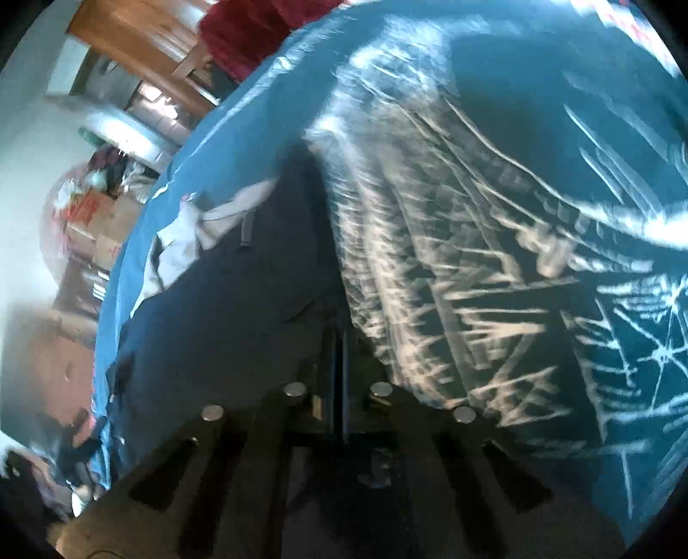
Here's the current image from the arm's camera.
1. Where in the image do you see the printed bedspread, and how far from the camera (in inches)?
(x=494, y=257), 3.6 inches
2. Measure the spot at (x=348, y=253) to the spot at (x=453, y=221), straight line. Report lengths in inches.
2.6
